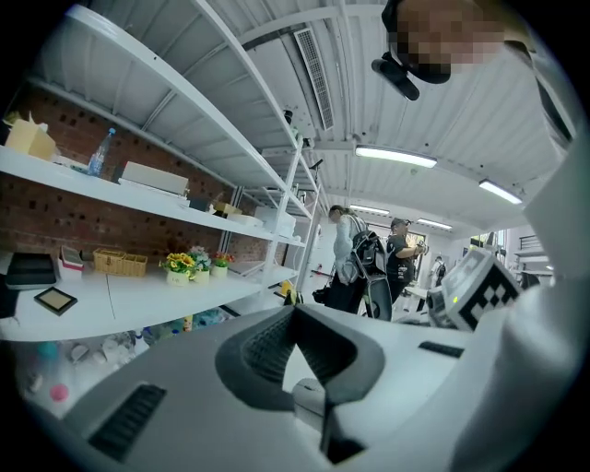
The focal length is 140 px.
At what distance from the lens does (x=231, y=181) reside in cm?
119.8

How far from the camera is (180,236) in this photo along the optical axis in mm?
966

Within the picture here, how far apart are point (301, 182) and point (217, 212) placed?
123.6 cm

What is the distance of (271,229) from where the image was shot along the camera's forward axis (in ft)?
4.361

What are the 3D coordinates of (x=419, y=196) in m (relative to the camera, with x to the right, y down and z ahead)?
(3.228, -1.056, 2.837)

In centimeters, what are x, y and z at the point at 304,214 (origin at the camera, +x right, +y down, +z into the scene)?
(11.7, -30.2, 180.7)

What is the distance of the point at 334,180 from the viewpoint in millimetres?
3535

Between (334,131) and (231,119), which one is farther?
(334,131)

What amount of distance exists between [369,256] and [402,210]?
3.746 meters

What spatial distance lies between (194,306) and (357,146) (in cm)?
239.1

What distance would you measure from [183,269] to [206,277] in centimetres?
19.9

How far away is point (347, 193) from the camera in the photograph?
3904 millimetres

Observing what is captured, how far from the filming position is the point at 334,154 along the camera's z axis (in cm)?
249.4

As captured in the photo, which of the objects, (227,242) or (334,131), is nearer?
(227,242)

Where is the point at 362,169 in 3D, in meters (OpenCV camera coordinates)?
(1.460, -1.490, 2.688)

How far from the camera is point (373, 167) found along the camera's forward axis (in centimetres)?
250.3

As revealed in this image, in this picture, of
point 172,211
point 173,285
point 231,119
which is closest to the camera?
point 172,211

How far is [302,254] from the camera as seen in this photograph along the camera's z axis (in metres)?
2.078

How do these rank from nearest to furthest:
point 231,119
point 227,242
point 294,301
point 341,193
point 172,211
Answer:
point 172,211, point 231,119, point 227,242, point 294,301, point 341,193

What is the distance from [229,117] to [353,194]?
3.733 metres

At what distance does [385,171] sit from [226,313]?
3.588 m

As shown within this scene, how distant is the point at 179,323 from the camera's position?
2.333 ft
